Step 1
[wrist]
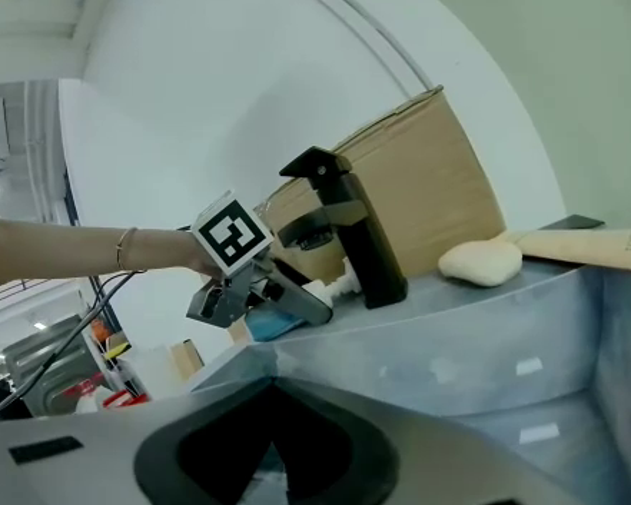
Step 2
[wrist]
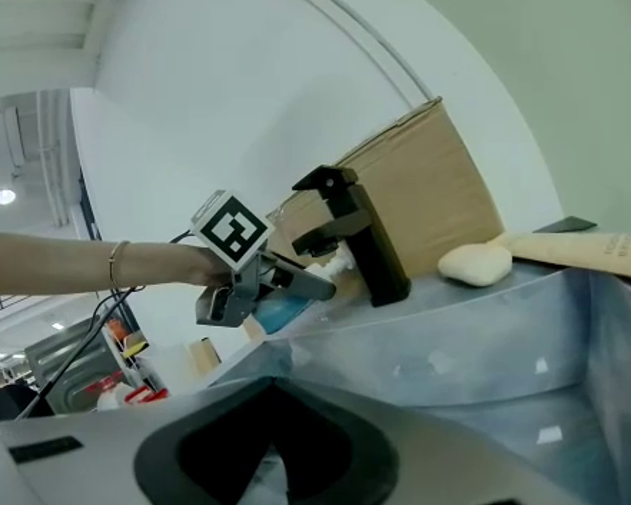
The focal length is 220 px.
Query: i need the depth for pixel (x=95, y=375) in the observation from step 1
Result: It's 65.4 centimeters away.
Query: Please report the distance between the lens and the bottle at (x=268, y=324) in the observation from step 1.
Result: The camera is 26.6 centimeters from the bottle at (x=268, y=324) in the observation from step 1.
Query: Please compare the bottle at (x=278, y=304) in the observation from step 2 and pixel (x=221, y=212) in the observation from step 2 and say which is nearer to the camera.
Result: Pixel (x=221, y=212) in the observation from step 2, I think.
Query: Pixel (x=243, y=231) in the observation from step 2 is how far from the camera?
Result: Pixel (x=243, y=231) in the observation from step 2 sits about 21.7 centimeters away.
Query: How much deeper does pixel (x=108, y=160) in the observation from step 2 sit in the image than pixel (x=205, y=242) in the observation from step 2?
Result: 76.2 centimeters farther.
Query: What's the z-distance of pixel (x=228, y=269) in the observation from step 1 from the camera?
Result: 21.0 centimeters, roughly.
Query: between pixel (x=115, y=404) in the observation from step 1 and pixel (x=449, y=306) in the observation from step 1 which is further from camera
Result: Pixel (x=115, y=404) in the observation from step 1, it's more distant.
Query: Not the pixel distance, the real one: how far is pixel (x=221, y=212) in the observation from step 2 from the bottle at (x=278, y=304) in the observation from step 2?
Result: Roughly 14.0 centimeters in a straight line.
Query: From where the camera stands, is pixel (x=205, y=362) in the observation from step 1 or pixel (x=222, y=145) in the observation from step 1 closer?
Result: That would be pixel (x=222, y=145) in the observation from step 1.
